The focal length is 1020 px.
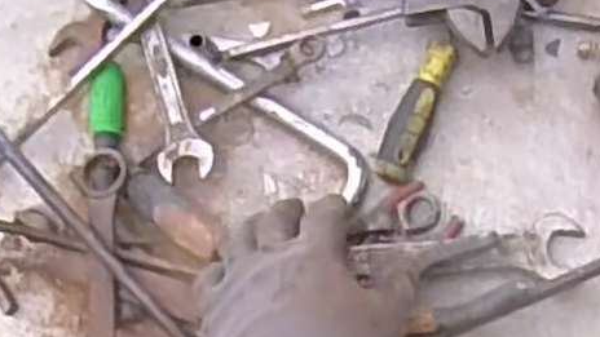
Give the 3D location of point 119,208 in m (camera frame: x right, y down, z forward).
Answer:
(-0.118, 0.026, 0.700)

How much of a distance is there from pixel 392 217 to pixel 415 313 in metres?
0.07

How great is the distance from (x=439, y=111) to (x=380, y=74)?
5.0cm

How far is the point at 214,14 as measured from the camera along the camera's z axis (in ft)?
2.44

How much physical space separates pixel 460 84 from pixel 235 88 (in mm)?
153

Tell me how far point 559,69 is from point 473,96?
61 mm

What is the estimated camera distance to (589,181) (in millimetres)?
653

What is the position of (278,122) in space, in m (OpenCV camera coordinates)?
(-0.014, -0.032, 0.701)

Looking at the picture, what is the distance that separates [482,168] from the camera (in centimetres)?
67.1

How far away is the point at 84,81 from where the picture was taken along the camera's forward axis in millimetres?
731

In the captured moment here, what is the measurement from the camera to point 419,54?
2.317ft

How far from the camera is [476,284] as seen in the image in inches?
25.02

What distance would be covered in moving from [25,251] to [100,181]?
6.4cm

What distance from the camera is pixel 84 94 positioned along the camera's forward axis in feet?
2.42

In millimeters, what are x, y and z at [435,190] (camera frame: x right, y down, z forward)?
(89, 15, 669)

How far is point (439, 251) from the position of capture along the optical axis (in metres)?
0.63

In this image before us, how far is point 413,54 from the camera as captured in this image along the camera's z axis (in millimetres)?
708

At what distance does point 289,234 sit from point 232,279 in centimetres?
4.2
